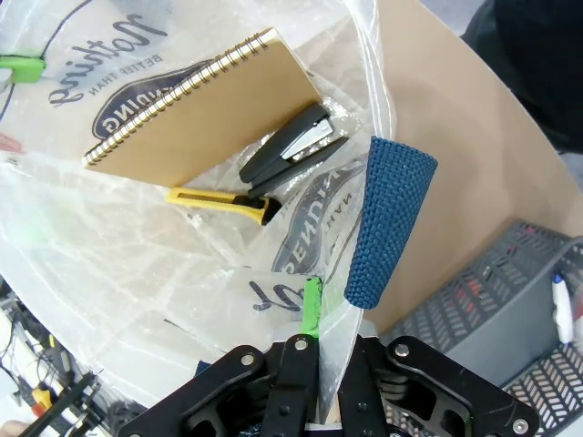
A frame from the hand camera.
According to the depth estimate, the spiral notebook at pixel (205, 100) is 234 mm from the camera.
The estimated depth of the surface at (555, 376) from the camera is 303 mm.
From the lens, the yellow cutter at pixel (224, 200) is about 348 mm away.
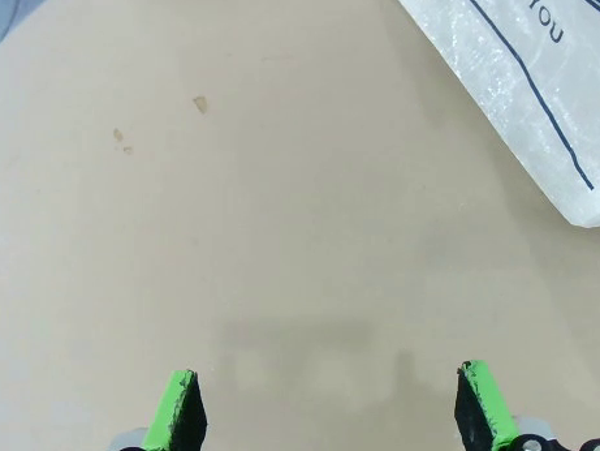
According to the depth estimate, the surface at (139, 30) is 303 mm from the camera.
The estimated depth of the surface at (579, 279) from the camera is 223 mm.
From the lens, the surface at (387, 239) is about 247 mm away.
